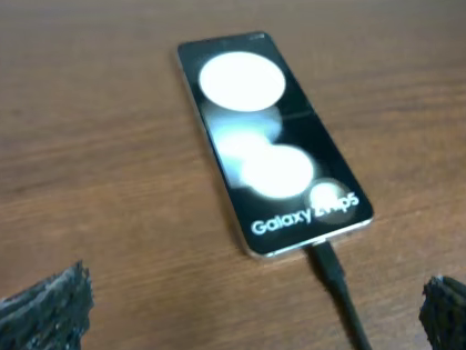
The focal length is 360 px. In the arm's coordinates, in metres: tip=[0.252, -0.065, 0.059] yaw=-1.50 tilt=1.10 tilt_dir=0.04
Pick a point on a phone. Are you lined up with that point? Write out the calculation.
Phone: pixel (300, 202)
Spot straight below the gripper: (251, 346)
Offset right in the image ≈ 0.024 m
Offset up in the image ≈ 0.067 m
Image right, in the arm's axes = (cos(yaw), sin(yaw)) = (cos(-1.50), sin(-1.50)) = (0.071, -0.997)
Image up, in the arm's axes = (-sin(yaw), cos(yaw)) = (0.997, 0.071)
Move = offset right × image right + offset up × image up = 0.024 × (0.071, -0.997) + 0.067 × (0.997, 0.071) = (0.069, -0.019) m
Goal = tip + move = (0.252, -0.065) + (0.069, -0.019) = (0.321, -0.084) m
Length of the move = √(0.069² + (-0.019)²) = 0.072 m
Lined up (within 0.02 m)? 0.072 ≥ 0.02, so no
